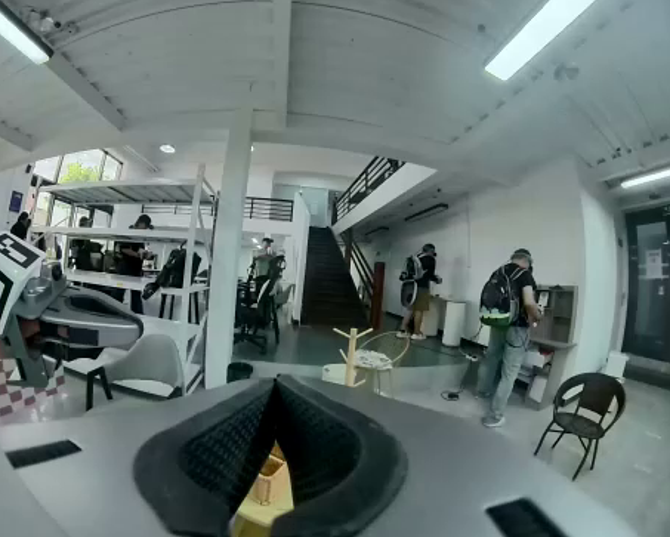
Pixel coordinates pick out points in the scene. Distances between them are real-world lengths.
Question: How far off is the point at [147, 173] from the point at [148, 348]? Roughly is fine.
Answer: 817 centimeters or so.

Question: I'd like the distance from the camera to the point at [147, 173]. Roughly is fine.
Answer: 567 centimeters or so.

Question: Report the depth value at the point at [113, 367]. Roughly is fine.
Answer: Approximately 77 centimeters.

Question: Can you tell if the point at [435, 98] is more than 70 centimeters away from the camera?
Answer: Yes.

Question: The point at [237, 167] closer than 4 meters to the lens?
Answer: Yes.

